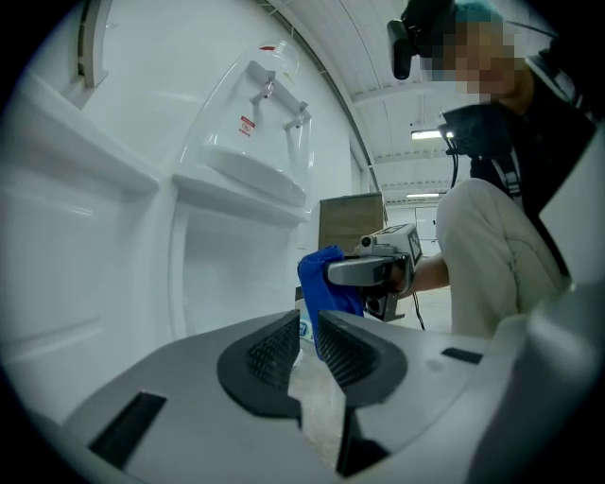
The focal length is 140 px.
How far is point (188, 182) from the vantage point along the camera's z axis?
14.7 cm

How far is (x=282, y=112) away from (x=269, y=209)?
0.294 meters

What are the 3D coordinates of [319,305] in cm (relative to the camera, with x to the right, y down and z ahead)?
(1.6, 6.9, 14.3)

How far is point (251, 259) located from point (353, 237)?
2.717 feet

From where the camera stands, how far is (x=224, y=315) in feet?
0.758

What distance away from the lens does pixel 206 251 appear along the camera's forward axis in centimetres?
21.1

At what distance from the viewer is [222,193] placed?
188 mm

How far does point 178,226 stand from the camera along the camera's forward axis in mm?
160

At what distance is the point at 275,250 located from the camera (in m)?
0.336

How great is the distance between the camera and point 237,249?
26.1 centimetres

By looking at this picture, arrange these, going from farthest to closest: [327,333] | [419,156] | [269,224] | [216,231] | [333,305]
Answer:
1. [419,156]
2. [269,224]
3. [216,231]
4. [333,305]
5. [327,333]

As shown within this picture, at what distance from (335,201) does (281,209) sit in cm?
88.9

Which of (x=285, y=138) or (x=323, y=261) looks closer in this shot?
(x=323, y=261)

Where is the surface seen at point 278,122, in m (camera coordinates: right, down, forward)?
(-0.068, -0.309, 0.306)

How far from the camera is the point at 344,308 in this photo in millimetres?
151

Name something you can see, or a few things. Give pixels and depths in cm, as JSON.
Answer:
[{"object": "cloth", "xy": [325, 279], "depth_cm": 15.1}]

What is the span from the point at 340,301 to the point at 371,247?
0.398 ft

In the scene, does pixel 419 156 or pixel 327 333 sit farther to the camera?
pixel 419 156
